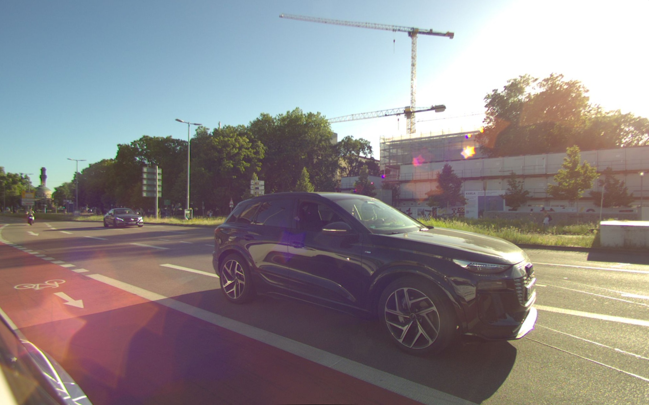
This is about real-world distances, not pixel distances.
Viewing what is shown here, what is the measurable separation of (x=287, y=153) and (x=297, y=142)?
225 inches

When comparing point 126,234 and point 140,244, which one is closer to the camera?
point 140,244

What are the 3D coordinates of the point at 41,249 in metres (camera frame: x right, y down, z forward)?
(-10.26, 1.75, 12.45)

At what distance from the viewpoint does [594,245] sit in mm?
10080

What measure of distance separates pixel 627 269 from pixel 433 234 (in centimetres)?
608

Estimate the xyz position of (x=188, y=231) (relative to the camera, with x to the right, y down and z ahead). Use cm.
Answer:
(-828, 182, 2126)

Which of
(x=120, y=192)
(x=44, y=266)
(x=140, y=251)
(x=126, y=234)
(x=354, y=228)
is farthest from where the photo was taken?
(x=120, y=192)

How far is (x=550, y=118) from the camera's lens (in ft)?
156

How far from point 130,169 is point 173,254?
263 feet

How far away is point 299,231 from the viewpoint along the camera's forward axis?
4.28 m

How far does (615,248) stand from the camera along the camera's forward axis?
9519 millimetres

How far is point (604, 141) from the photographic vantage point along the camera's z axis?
4998 cm

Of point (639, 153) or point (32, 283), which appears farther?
point (639, 153)

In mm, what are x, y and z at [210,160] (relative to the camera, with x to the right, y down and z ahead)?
(-20495, -7535, 63161)

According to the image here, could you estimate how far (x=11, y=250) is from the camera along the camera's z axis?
1219 cm

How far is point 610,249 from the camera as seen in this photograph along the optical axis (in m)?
9.60

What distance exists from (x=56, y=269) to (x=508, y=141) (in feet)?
199

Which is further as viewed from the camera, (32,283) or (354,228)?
(32,283)

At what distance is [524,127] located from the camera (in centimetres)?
4975

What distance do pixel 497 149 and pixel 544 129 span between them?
403 inches

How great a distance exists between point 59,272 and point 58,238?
39.4 feet

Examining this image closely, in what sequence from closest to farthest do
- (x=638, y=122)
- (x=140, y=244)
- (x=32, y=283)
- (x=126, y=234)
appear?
1. (x=32, y=283)
2. (x=140, y=244)
3. (x=126, y=234)
4. (x=638, y=122)

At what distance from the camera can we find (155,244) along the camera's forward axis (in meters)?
13.9
